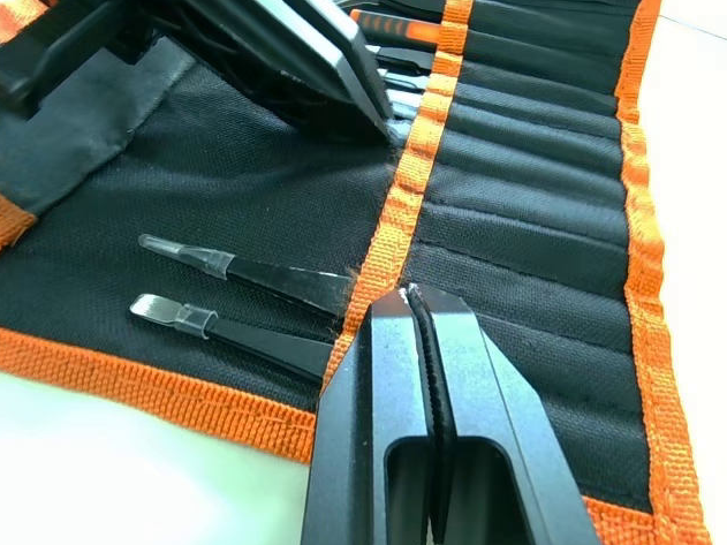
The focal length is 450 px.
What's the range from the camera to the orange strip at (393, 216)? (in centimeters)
13 centimeters.
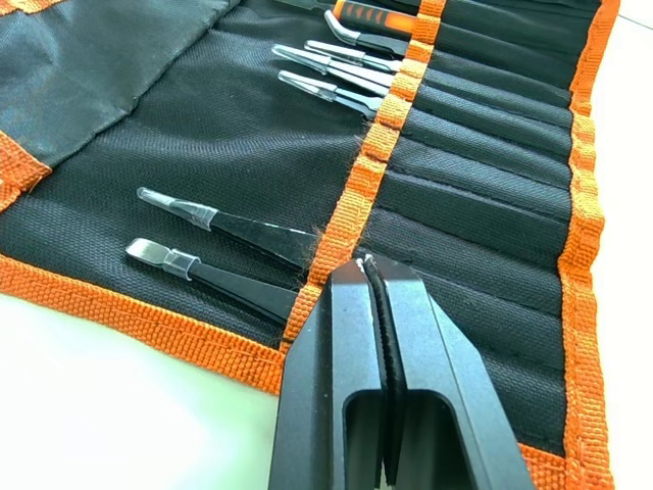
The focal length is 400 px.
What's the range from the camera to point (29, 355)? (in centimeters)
9 centimeters.
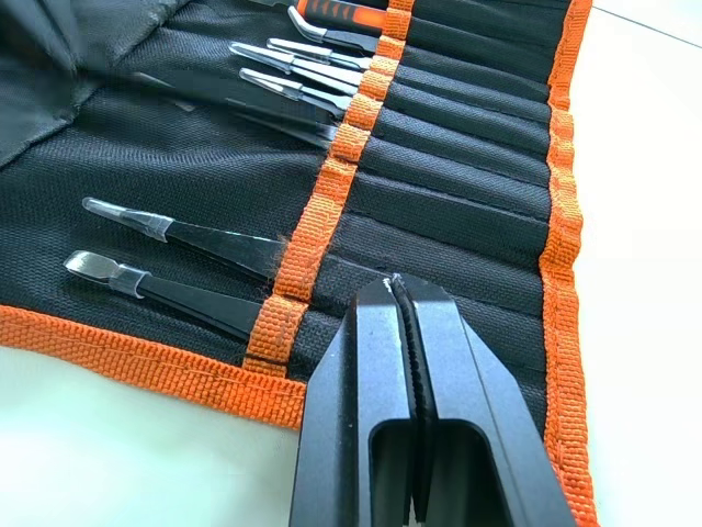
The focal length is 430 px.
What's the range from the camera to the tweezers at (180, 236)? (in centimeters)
11 centimeters.
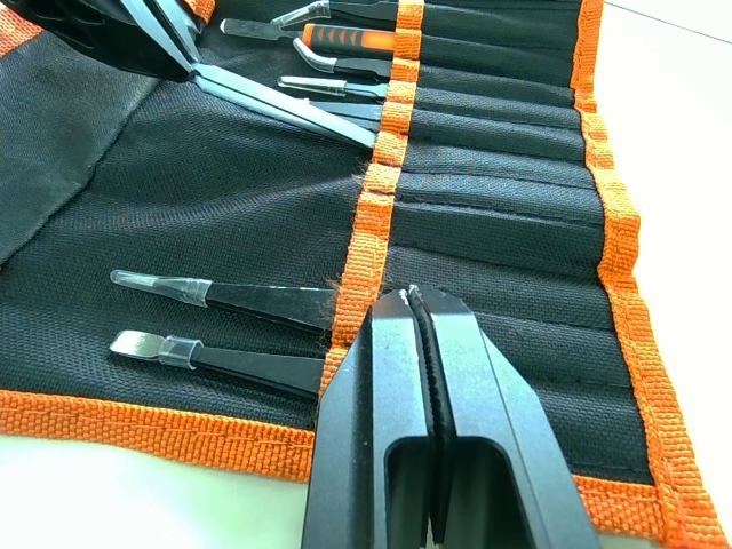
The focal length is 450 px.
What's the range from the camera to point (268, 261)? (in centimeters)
13 centimeters.
